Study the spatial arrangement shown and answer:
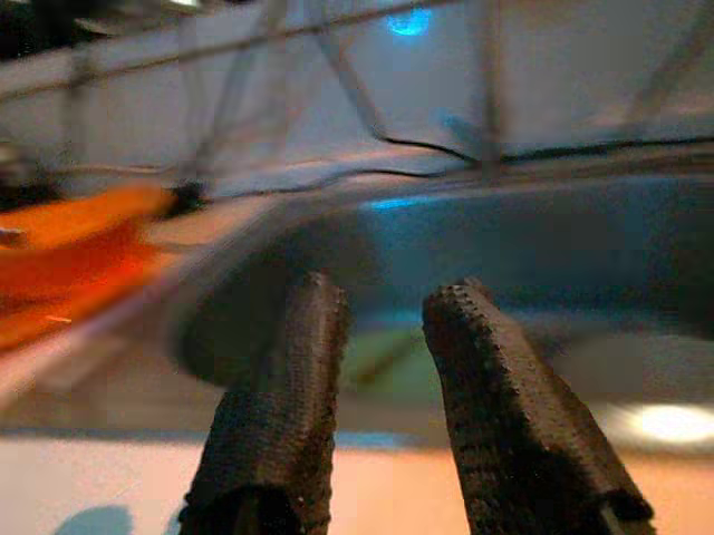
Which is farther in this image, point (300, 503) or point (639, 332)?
point (639, 332)

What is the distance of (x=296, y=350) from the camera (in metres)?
0.070

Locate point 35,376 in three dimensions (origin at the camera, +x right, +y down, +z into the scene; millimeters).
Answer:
(-191, 71, 261)

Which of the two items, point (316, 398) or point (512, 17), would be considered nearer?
point (316, 398)

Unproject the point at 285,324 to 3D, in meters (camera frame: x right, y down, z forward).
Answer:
(-0.013, 0.012, 0.078)

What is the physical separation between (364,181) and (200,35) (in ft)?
0.885

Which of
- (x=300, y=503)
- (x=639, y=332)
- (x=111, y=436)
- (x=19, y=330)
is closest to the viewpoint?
(x=300, y=503)

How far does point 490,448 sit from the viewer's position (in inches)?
2.62

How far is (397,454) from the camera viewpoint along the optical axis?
0.465 feet

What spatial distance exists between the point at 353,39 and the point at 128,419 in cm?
47.2

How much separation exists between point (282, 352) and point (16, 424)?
22.6cm

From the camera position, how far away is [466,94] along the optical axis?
1.729ft

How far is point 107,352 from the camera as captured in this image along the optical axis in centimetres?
27.4

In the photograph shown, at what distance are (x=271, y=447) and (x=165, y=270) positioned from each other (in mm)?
385

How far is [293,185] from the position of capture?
0.615m

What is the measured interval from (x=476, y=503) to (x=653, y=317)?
0.479 metres

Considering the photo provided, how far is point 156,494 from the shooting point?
16.2 centimetres

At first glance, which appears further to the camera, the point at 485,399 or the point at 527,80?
the point at 527,80

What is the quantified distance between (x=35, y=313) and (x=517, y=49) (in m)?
0.527

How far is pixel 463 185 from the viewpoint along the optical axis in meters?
0.502

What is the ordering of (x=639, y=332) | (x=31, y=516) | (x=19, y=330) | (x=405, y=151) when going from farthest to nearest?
(x=405, y=151)
(x=639, y=332)
(x=19, y=330)
(x=31, y=516)

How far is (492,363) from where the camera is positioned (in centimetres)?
6.9

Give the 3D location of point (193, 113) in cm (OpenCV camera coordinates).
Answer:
(-22.1, -19.4, 60.0)
